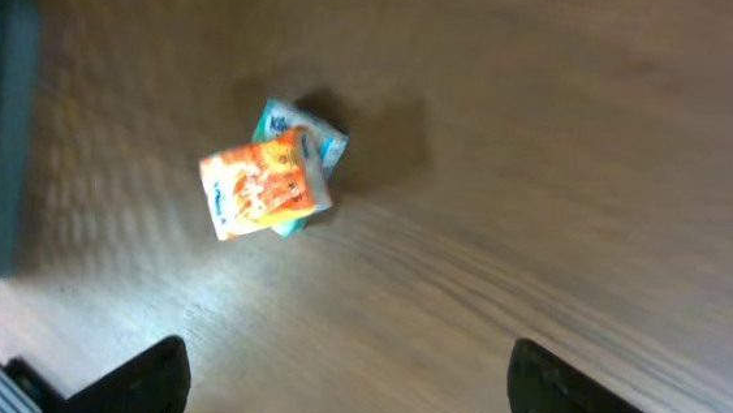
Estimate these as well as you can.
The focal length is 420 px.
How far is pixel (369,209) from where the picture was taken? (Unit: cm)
It's about 27.7 cm away.
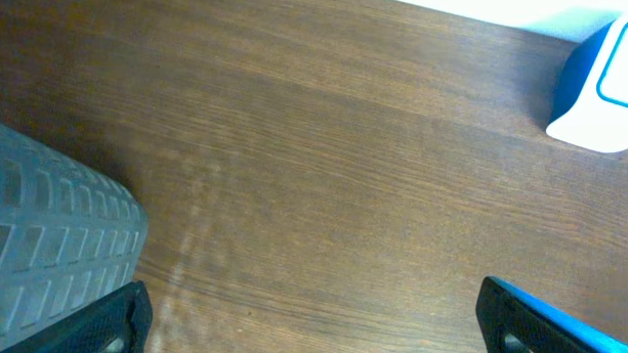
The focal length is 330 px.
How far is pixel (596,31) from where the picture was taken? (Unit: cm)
It's about 36.9 cm away.
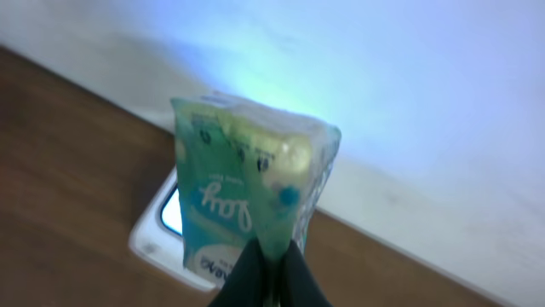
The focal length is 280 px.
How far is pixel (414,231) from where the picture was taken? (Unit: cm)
It's about 34.5 cm away.
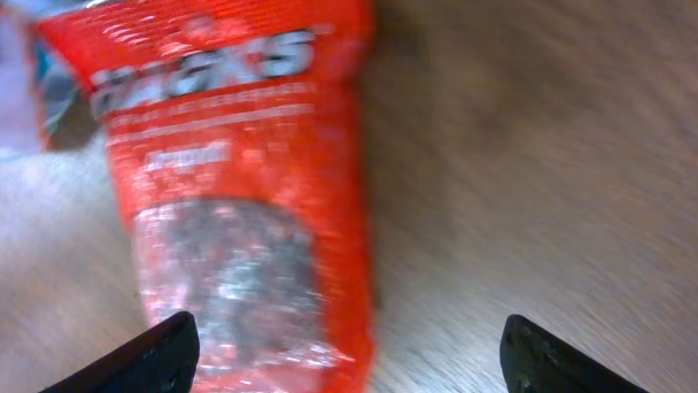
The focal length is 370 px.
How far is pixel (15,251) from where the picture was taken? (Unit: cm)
It's about 20.5 cm away.
